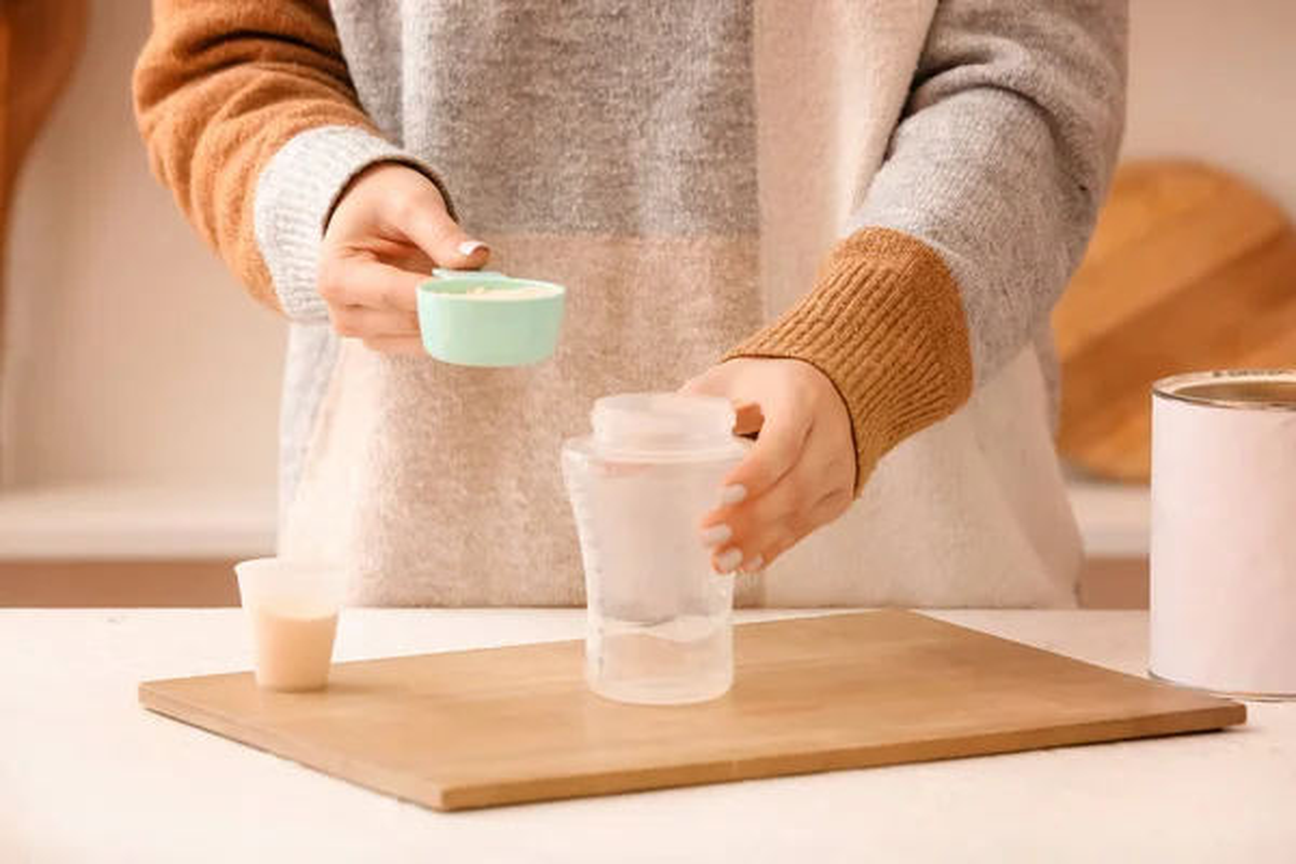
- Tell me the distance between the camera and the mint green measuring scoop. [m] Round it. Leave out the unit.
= 1.4
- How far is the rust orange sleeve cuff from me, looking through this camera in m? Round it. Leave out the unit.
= 1.5
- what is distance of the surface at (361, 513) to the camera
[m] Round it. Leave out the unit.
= 1.7
